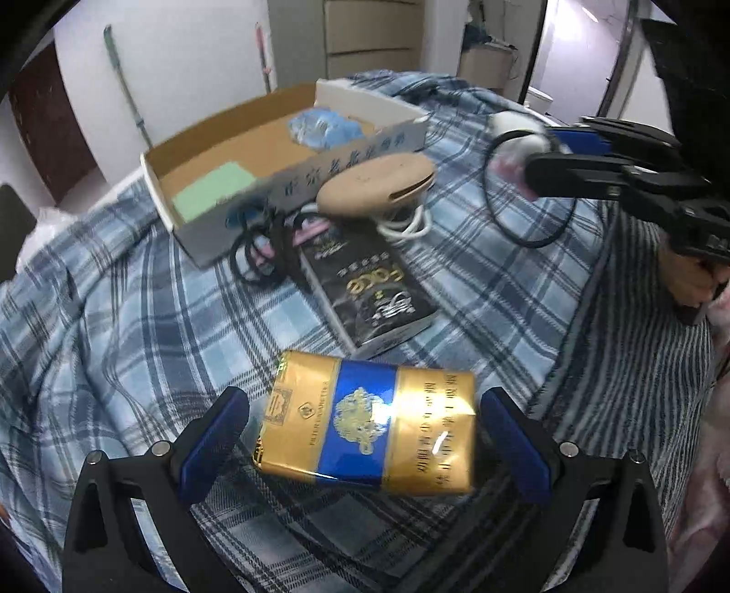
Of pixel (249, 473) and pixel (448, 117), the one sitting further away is pixel (448, 117).
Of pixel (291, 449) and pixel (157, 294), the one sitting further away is pixel (157, 294).
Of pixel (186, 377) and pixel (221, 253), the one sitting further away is pixel (221, 253).
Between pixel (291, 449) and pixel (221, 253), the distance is thirteen centimetres.
